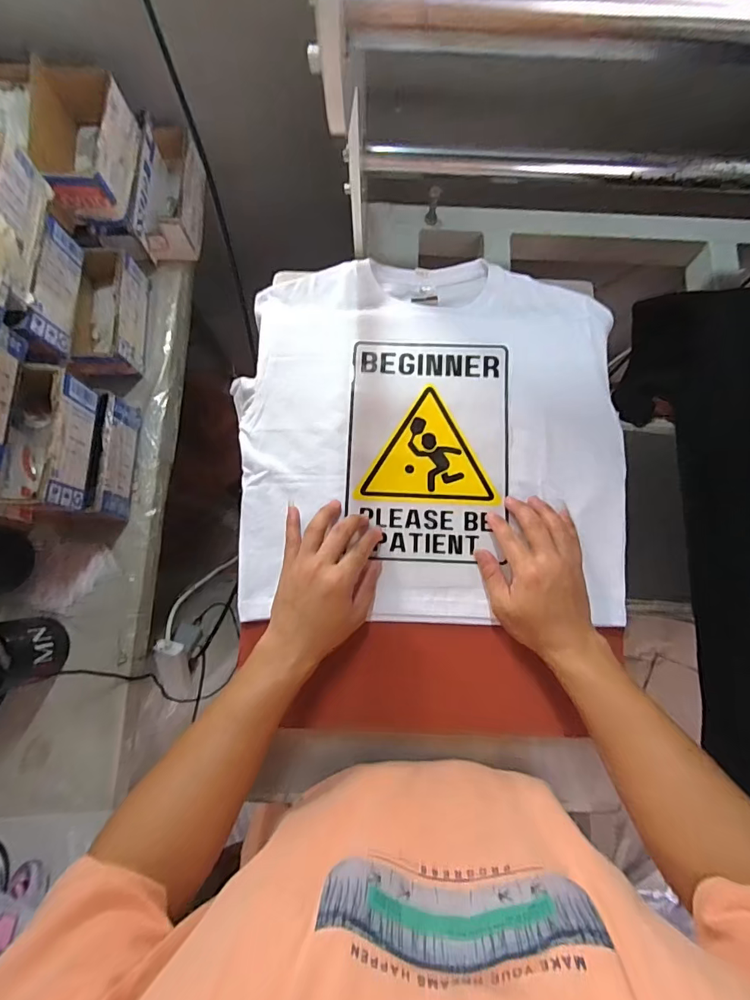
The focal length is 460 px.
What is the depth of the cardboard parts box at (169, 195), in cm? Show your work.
Edges: (179, 126), (168, 263)
True size ≈ 19.9 cm
Size in pixels = sqrt((179 - 168)^2 + (263 - 126)^2) = 137 px
Depth = focal length * true size / size in pixels = 460 * 19.9 / 137 = 66.8 cm
